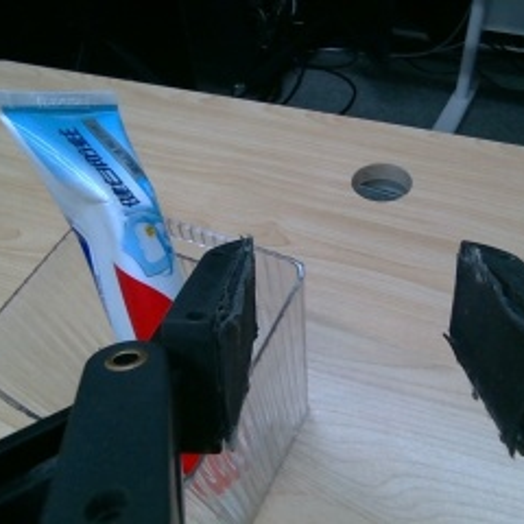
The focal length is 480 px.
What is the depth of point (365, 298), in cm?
31.5
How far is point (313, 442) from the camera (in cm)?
25.4
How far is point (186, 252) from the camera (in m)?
0.215
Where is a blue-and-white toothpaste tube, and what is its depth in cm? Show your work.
Position in the image: (64, 125)
Edges: (66, 218), (145, 176)
Span in the image = √((145 - 66)² + (218 - 176)²) = 89 px
Actual span ≈ 3.5 cm
Distance = focal length × actual span / span in the image = 480 × 3.5 / 89 = 18.9 cm
